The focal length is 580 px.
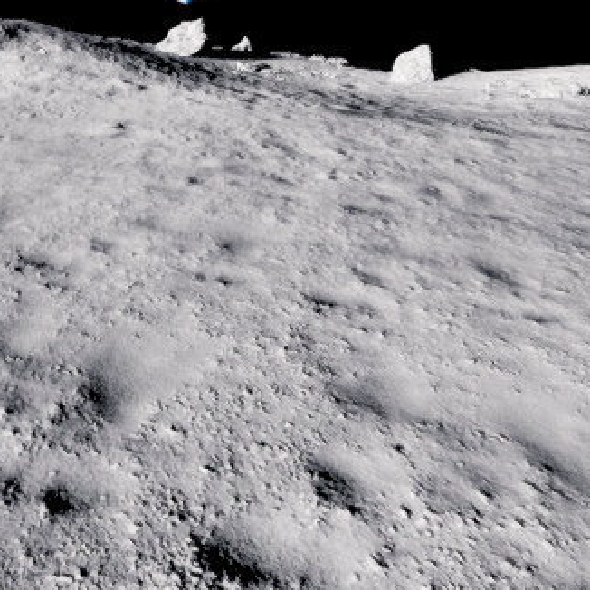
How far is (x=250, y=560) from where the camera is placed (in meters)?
3.91

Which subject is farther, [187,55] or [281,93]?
[187,55]

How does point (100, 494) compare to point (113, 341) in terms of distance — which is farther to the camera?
point (113, 341)

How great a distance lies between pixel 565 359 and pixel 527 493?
7.91 ft

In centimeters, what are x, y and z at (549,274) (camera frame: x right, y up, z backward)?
(386, 32, -868)

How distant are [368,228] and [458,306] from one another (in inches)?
122

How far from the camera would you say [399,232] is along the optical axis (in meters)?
10.1

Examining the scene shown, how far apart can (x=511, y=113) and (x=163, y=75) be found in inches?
635

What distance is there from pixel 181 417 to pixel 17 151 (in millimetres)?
11529

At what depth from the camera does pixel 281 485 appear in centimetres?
454

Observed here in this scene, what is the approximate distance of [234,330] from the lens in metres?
6.77

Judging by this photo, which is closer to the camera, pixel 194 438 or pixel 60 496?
pixel 60 496

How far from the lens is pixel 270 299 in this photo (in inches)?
298

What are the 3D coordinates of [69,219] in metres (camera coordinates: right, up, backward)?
(-3.82, 1.29, -9.93)

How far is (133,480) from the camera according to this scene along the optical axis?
4.52 meters

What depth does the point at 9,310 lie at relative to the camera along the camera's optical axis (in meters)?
6.89

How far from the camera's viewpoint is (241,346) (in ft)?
21.1

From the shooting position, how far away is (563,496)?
455 cm

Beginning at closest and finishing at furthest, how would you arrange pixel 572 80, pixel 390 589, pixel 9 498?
pixel 390 589
pixel 9 498
pixel 572 80

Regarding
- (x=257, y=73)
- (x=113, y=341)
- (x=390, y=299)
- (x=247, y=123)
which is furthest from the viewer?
(x=257, y=73)

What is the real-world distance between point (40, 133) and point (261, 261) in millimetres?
10756

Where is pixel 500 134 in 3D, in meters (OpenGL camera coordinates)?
(7.00, 5.47, -19.51)

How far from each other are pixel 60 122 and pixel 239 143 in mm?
5839
